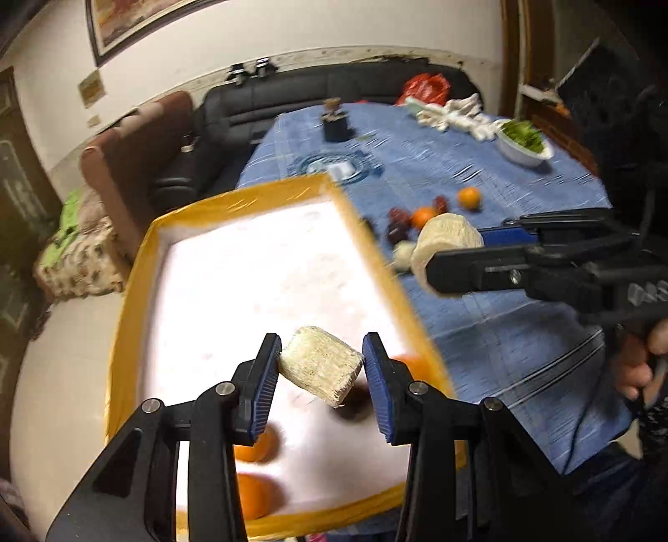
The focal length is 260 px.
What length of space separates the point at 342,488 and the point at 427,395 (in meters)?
0.11

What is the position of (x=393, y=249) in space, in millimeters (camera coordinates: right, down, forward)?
(77, -26, 267)

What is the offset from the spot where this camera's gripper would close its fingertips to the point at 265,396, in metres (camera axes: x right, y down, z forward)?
(-0.019, 0.009, -0.048)

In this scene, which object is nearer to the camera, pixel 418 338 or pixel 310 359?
pixel 310 359

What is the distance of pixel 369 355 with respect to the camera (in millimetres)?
103

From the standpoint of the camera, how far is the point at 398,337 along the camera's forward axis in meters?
0.19

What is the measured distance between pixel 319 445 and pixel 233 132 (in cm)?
162.3

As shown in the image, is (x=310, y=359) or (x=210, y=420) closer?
(x=210, y=420)

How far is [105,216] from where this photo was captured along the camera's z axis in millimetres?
1229

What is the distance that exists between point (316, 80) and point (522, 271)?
1.60 metres

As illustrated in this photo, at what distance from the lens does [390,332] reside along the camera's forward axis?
194mm

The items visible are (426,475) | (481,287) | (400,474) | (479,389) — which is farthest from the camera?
(479,389)

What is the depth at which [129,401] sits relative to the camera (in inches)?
5.89

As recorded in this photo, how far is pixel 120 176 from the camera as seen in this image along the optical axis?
2.823 feet

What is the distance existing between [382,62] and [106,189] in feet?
5.66

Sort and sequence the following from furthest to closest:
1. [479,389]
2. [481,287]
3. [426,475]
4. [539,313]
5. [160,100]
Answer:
[160,100], [539,313], [479,389], [481,287], [426,475]

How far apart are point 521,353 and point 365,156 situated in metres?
0.39

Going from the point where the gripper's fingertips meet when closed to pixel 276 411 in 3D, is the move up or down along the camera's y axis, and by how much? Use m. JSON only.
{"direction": "down", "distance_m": 0.063}

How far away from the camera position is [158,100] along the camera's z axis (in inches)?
42.26

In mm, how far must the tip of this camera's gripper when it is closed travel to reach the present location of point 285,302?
101

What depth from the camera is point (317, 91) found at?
1229 mm

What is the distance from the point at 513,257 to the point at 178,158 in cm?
156.6

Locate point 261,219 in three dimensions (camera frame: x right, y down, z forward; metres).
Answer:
(-0.073, -0.067, 0.311)

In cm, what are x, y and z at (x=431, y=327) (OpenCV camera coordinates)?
(9.4, 4.6, 20.2)

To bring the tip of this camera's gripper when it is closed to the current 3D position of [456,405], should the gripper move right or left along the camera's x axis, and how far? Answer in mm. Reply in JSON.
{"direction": "right", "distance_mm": 46}

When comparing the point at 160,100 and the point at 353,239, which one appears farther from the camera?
the point at 160,100

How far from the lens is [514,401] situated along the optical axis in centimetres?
14.2
